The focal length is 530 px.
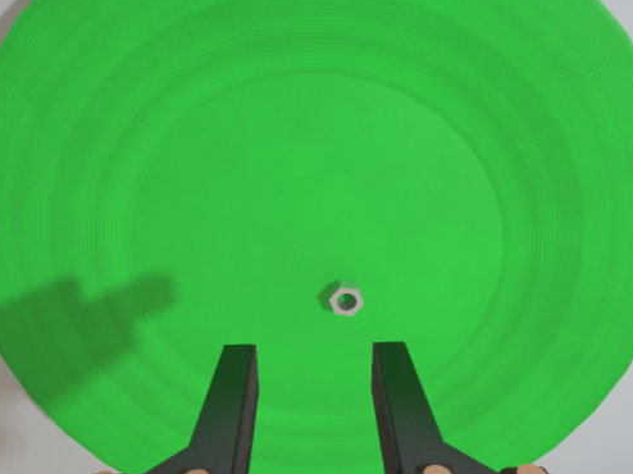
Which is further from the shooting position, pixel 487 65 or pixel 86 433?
pixel 86 433

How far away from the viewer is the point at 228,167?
0.20 metres

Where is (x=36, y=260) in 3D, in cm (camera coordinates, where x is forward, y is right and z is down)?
(20.9, -11.0, 0.9)

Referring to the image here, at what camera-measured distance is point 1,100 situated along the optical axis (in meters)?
0.18

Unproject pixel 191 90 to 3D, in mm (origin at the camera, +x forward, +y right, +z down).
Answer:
(191, -45, -52)

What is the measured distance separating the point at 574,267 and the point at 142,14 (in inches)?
7.22

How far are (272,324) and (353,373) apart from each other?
0.147 feet

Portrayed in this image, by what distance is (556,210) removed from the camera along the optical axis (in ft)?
0.67

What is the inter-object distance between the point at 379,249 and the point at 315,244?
2.6 centimetres

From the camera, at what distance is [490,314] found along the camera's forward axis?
230 mm

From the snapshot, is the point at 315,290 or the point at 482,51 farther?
the point at 315,290

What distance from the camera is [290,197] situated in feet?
0.69

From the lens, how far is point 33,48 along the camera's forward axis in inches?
6.71

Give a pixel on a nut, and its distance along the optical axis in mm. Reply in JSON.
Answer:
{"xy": [350, 305], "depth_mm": 225}

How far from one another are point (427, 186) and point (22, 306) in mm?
169

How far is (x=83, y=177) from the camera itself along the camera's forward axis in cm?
20.1

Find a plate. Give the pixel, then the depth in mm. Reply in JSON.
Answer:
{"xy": [301, 185], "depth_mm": 207}

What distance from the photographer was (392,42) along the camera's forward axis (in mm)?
181
